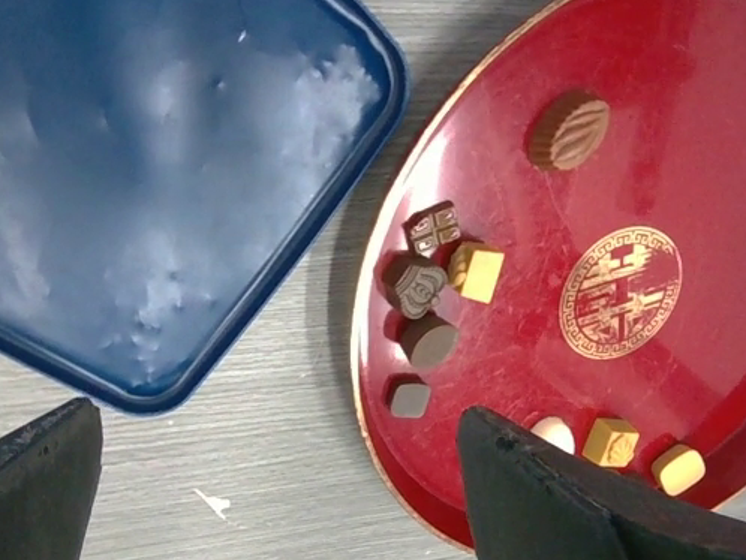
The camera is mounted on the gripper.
> Turning the camera which way, right or left, would fail to move the red plate at 743,66 toward the centre of the frame?
left
> Suppose another picture is butted against this photo's left edge. Is the blue lid at 69,148 nearer that shared border than the opposite edge?
yes
> A vertical line starts at the photo's centre and slides sideways. To cross the red plate at 743,66 before reaching a side edge, which way should it slide, right or left?
right
> After turning this image 90 degrees to the left, is the blue lid at 69,148 in the bottom or top half?
bottom
